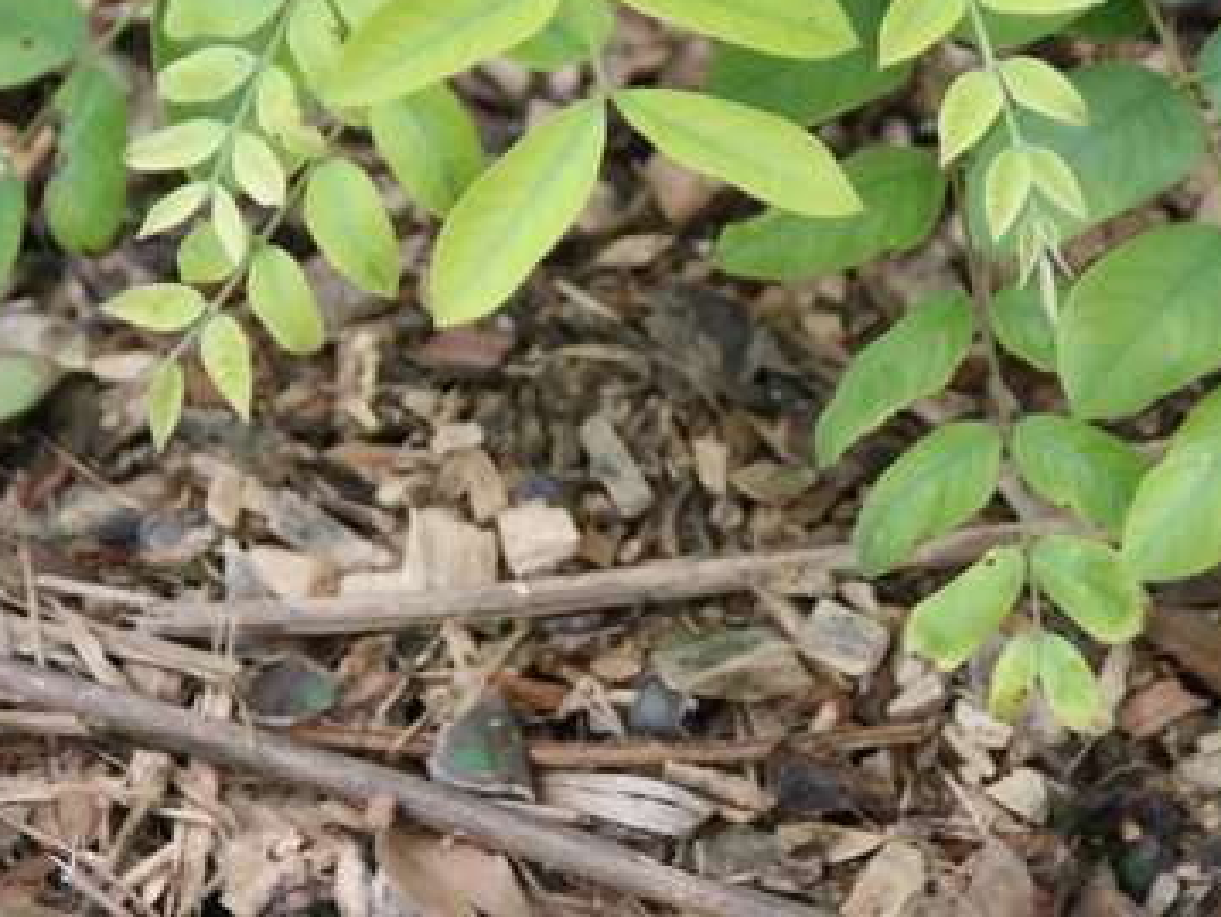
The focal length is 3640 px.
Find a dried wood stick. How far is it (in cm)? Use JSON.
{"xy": [540, 594], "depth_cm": 69.1}
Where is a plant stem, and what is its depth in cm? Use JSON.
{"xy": [1212, 138], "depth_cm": 61.4}
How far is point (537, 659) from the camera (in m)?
0.69
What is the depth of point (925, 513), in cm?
60.9
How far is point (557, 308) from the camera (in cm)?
73.8
